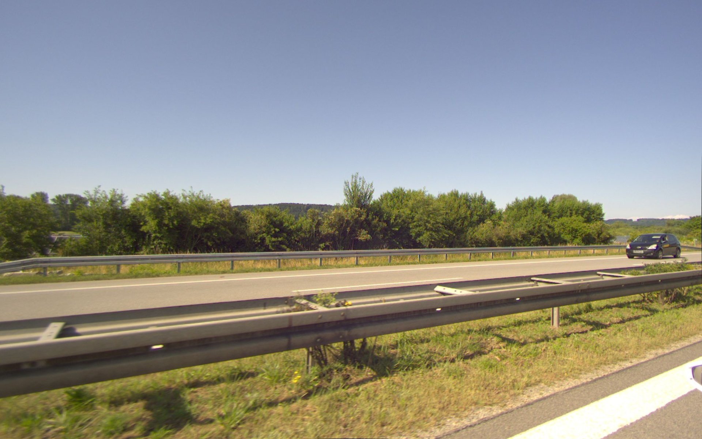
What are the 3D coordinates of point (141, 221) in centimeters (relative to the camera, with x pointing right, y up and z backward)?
(-1263, 6, -2139)

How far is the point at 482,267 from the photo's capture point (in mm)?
15170

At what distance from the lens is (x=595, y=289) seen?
5521 millimetres

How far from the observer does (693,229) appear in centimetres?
6650

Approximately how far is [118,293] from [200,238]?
1591 centimetres

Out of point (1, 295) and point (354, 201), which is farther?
point (354, 201)

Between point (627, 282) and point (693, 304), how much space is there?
6.78 feet

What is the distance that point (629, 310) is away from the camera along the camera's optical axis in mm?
6453

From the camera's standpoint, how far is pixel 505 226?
121 ft

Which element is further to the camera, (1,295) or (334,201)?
(334,201)

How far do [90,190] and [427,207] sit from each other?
24347 mm

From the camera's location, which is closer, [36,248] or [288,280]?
[288,280]

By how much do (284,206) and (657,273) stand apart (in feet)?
74.9

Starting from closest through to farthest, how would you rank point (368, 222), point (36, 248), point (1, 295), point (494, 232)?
1. point (1, 295)
2. point (36, 248)
3. point (368, 222)
4. point (494, 232)

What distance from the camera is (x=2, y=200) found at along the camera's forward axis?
62.3 ft

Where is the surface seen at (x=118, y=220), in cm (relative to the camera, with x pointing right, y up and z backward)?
(-1351, 9, -2070)

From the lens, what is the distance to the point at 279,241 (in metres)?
25.8

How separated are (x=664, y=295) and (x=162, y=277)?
13409mm

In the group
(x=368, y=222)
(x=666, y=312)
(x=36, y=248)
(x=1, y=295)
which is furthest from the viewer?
(x=368, y=222)

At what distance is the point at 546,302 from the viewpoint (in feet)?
15.7

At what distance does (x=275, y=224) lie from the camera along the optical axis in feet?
85.5

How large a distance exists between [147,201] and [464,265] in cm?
1742

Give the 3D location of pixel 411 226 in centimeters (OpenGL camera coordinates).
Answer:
(506, -33, -3121)
